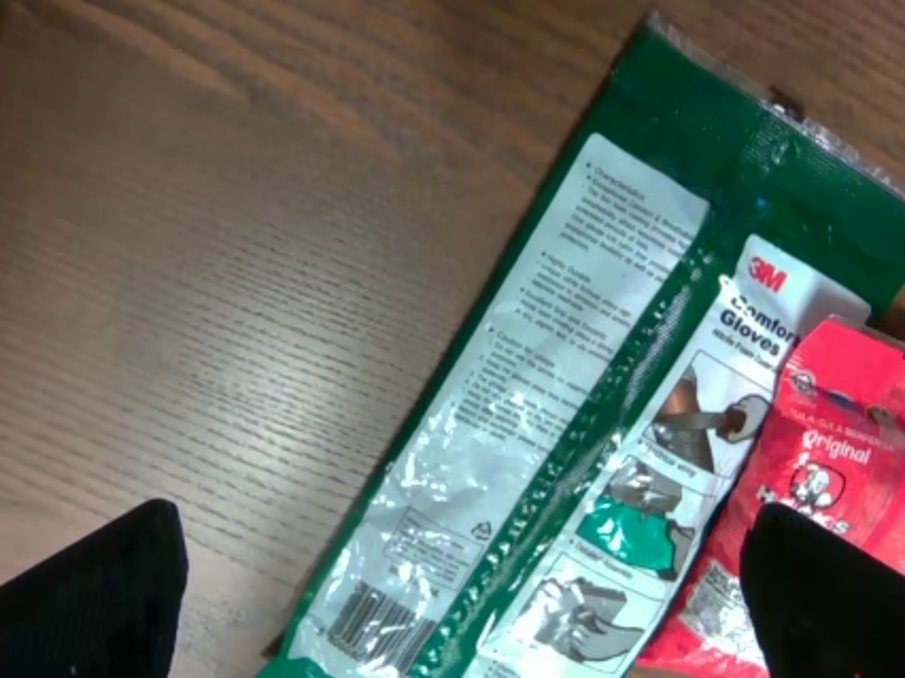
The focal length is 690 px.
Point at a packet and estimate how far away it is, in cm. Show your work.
Position in the image: (712, 232)
Edge pixels: (454, 342), (712, 506)
Apparent size = sqrt((712 - 454)^2 + (506 - 342)^2) = 306 px
Actual size: about 11.9 cm
Distance from the camera = focal length * actual size / apparent size = 690 * 11.9 / 306 = 26.8 cm
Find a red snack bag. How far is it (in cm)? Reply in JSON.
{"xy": [901, 447], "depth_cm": 25.0}
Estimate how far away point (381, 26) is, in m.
0.24
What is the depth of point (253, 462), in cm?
27.5
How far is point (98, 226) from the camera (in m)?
0.25
